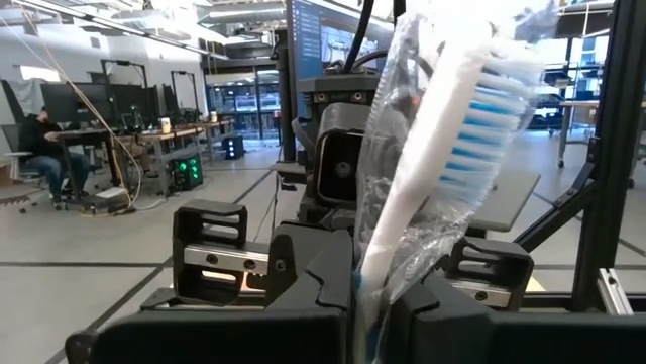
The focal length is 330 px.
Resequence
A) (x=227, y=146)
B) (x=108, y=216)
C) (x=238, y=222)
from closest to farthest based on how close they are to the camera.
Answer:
1. (x=238, y=222)
2. (x=108, y=216)
3. (x=227, y=146)

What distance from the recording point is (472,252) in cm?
17.0

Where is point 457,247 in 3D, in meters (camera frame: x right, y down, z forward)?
(0.068, 0.032, 0.169)

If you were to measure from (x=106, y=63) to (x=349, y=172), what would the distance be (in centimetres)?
543.3

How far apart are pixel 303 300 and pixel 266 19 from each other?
18.651 feet

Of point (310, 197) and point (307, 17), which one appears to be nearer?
point (310, 197)

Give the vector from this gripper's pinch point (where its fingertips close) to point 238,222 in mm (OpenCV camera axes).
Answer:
(-56, 1, 64)

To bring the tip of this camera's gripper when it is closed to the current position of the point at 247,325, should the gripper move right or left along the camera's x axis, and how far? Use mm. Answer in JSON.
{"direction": "left", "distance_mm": 19}

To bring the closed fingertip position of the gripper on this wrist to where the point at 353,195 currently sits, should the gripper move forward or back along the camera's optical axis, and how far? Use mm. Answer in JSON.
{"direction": "forward", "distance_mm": 69}

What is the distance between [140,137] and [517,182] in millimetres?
4193

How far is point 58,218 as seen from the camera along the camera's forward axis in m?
3.55

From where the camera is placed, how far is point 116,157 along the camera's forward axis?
3.90 meters

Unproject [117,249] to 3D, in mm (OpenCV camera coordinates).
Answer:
(-1772, 544, 2763)

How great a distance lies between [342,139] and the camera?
0.546 ft

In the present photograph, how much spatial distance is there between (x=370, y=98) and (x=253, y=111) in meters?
5.37

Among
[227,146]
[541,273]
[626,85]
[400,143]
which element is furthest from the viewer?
[227,146]

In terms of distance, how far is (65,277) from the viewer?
2.34m

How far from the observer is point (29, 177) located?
364.1 cm

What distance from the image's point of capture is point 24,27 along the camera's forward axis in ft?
13.84

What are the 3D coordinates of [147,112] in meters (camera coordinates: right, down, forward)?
(-2.411, -0.983, 4.409)

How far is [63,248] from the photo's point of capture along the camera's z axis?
280.6cm

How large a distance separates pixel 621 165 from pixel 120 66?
5500mm

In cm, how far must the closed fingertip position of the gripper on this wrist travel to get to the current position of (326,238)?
4.0

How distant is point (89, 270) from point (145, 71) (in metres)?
3.40

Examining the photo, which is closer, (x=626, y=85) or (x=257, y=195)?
(x=626, y=85)

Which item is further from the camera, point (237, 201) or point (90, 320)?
point (237, 201)

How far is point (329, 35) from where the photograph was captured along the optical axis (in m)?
1.02
